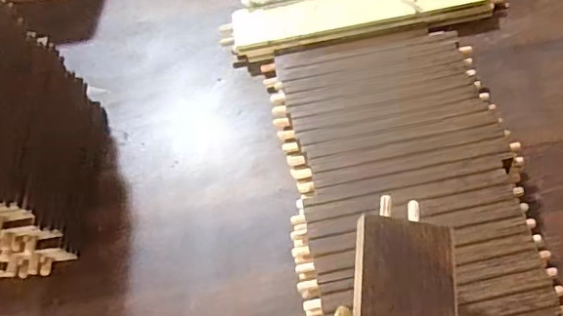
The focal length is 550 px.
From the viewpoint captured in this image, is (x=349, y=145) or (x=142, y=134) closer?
(x=349, y=145)

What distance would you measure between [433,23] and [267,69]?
192 millimetres

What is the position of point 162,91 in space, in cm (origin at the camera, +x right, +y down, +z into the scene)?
(-13.0, -7.5, 63.5)

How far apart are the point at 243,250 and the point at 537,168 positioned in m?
0.294

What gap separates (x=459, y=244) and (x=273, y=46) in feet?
1.006

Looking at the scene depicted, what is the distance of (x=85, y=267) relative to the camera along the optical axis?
544 mm

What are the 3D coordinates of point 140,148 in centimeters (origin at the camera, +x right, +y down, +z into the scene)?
(-14.6, -1.0, 60.3)

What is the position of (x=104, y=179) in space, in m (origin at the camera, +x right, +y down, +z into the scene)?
(-0.177, 0.022, 0.586)

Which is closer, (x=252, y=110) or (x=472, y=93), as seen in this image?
(x=472, y=93)

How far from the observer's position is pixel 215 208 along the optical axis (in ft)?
1.828

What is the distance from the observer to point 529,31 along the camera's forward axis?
1.889 feet

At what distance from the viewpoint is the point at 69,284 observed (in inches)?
21.28

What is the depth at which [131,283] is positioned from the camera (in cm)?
53.1

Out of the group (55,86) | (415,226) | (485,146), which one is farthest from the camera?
(55,86)

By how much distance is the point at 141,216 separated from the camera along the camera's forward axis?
56.3 cm

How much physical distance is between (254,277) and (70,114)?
0.794 feet

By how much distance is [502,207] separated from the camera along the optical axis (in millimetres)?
432

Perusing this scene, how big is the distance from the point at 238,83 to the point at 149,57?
11.5cm

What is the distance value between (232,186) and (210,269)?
3.40 inches

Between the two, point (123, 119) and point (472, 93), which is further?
point (123, 119)

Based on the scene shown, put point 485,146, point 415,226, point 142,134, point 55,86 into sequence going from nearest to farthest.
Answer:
point 415,226 < point 485,146 < point 55,86 < point 142,134

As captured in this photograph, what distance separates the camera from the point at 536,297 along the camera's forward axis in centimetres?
38.8

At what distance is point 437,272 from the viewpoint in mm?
346
